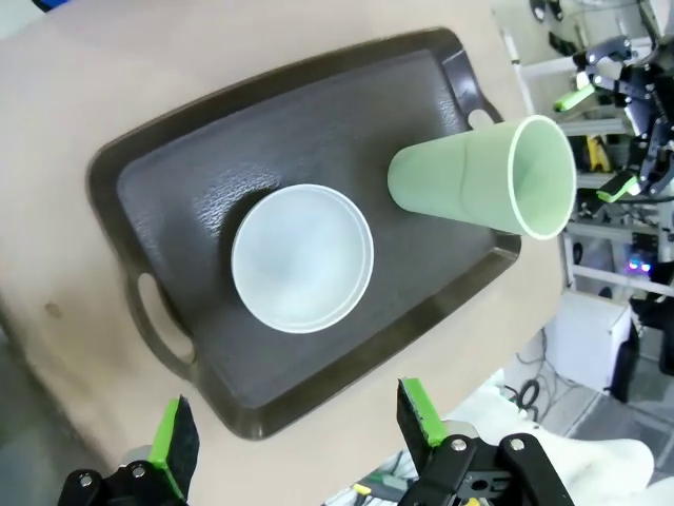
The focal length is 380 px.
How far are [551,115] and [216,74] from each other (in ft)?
6.758

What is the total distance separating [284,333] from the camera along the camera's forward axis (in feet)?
1.143

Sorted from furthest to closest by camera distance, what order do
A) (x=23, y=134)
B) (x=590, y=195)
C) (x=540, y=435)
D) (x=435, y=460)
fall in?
(x=590, y=195) → (x=540, y=435) → (x=23, y=134) → (x=435, y=460)

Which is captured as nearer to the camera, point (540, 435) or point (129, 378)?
point (129, 378)

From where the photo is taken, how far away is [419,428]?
0.109 meters

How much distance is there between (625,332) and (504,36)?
1.665 meters

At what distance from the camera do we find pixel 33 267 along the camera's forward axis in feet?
0.820

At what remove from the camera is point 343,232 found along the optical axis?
1.051 ft

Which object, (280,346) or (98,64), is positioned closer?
(98,64)

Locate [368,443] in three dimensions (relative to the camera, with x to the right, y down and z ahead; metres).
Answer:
(0.047, 0.216, 0.419)

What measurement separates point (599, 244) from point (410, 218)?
2577 mm

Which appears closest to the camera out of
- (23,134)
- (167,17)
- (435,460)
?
(435,460)

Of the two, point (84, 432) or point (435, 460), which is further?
point (84, 432)

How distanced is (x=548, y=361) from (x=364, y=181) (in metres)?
2.312

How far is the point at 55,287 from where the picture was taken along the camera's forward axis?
261mm

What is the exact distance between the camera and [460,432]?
100 millimetres

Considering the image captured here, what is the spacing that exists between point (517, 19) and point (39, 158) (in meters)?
2.179

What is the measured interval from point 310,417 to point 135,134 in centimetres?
31.6

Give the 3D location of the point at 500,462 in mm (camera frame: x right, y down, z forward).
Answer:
(48, 55, 88)

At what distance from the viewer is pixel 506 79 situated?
423 millimetres

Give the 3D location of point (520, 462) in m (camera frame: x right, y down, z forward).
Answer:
(0.051, 0.053, 0.082)

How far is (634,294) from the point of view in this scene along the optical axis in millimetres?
2034

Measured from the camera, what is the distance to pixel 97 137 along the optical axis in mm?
258
